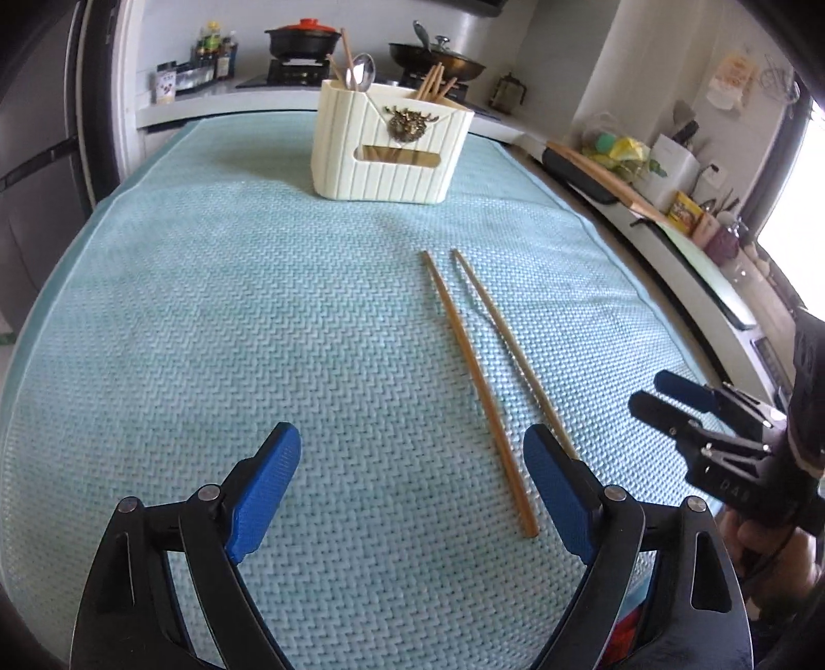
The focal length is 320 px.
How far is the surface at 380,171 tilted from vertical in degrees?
1
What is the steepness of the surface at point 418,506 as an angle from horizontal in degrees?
0
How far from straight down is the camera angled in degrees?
43
